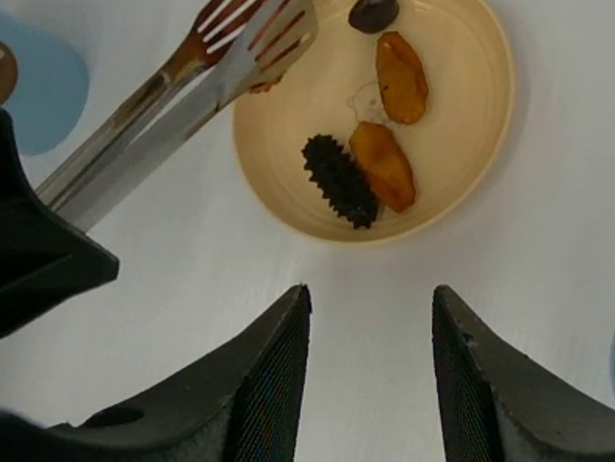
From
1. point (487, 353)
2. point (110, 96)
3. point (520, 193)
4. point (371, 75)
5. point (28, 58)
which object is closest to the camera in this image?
point (487, 353)

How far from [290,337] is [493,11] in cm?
35.4

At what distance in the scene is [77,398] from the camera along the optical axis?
491mm

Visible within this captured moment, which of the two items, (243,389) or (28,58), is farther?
(28,58)

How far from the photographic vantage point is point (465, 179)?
0.377 m

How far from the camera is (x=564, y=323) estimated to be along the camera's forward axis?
0.345 m

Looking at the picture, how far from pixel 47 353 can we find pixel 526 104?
1.343ft

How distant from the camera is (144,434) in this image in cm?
6.7

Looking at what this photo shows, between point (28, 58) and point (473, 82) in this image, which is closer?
point (473, 82)

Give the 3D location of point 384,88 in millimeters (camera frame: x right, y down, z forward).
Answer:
(51, -95, 403)

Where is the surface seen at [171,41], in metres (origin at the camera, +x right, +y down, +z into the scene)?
(-0.111, -0.157, 0.517)

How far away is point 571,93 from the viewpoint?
36.5 cm

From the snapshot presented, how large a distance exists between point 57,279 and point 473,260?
23.1cm

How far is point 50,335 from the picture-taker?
0.514 m

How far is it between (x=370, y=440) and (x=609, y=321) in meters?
0.162

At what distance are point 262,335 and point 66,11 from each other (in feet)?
1.830

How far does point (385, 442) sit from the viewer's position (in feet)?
1.246

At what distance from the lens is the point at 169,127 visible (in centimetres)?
31.2

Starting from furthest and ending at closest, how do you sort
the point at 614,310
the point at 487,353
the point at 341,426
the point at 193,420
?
1. the point at 341,426
2. the point at 614,310
3. the point at 487,353
4. the point at 193,420

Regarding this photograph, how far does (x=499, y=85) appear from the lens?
376mm

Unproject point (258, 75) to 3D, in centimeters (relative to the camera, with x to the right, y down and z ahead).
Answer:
(-2.6, -8.5, 34.0)

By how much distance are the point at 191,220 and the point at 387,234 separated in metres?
0.162
